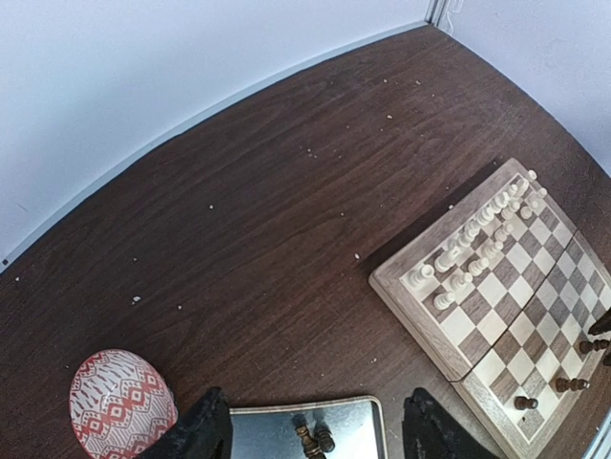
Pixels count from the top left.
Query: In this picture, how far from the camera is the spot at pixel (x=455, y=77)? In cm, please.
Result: 49.6 cm.
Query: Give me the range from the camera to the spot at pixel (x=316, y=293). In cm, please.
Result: 33.3 cm.
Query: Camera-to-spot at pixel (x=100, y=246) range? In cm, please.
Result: 34.0 cm.
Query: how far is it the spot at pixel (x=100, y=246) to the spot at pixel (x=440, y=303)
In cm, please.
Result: 39.6 cm.
